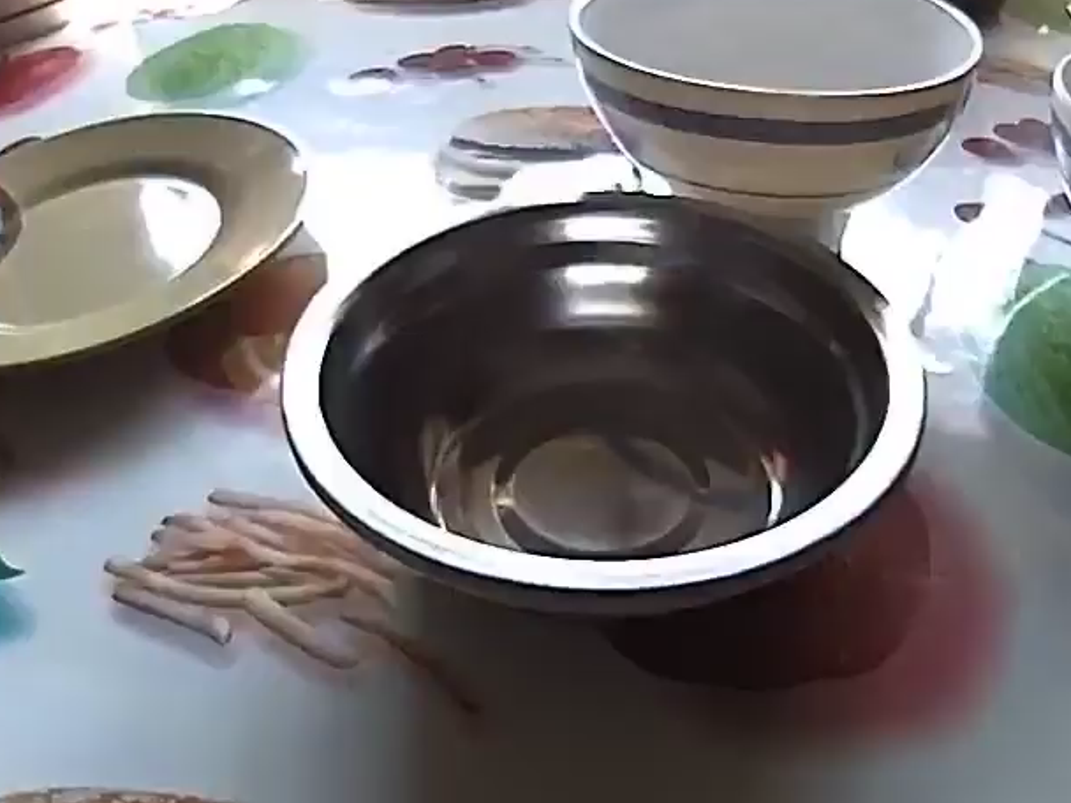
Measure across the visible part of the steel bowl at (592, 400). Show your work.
Actual span ≈ 12.5 cm
Edge pixels: (284, 405), (922, 405)
Apparent span = 922 - 284 = 638 px
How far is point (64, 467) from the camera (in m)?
0.252
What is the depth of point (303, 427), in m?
0.202
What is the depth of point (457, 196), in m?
0.337
